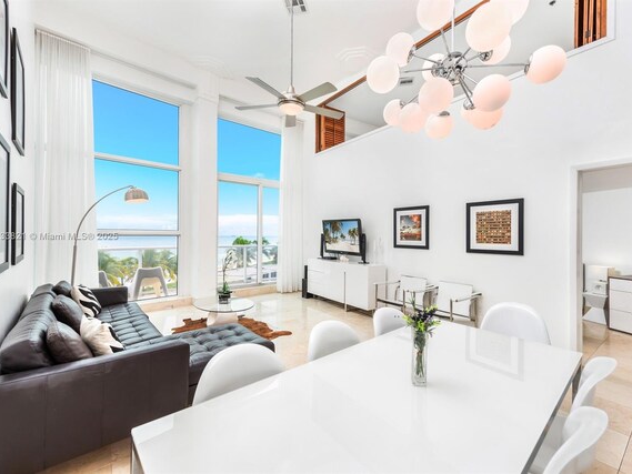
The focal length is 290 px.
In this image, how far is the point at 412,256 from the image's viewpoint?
429cm

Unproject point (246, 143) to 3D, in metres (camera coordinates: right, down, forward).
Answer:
(-1.43, -1.94, 6.17)

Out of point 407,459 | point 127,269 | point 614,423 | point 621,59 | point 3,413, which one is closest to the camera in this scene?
point 407,459

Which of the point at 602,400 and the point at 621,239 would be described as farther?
the point at 621,239

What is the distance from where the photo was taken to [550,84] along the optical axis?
285 centimetres

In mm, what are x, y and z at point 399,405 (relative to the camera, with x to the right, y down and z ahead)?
(315, 631, 1071)

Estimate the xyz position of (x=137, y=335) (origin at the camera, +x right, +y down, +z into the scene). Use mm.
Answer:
(-1553, 867, 2640)

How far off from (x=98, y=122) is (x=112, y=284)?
2.46m

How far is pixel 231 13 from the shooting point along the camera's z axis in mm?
3861

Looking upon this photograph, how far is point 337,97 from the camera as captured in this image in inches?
214

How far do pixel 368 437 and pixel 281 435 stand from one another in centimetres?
27

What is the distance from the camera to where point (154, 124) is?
5125 mm

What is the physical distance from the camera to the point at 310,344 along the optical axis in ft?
5.35

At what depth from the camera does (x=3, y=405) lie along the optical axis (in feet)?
4.60

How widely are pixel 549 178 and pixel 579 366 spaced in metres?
2.22

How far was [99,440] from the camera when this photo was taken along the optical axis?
167cm

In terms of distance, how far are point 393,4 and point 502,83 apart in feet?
10.4

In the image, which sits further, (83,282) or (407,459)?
(83,282)

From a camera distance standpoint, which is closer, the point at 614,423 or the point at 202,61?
the point at 614,423

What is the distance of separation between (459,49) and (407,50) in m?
3.15

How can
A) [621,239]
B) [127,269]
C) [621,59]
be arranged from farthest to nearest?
[127,269]
[621,239]
[621,59]

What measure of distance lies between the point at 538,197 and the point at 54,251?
5.88m

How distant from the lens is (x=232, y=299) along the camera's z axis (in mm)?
3945
